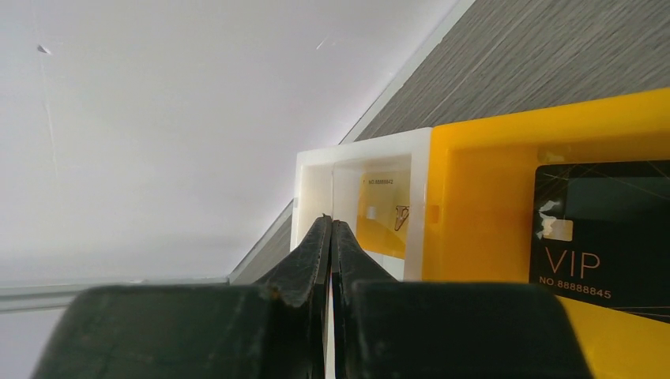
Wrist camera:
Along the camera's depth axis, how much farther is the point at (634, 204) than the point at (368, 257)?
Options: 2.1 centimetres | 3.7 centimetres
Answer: 2.1 centimetres
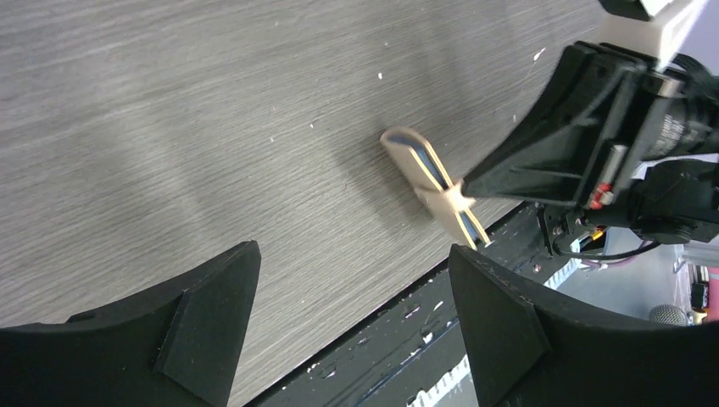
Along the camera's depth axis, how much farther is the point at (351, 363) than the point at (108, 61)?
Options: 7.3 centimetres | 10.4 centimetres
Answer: 10.4 centimetres
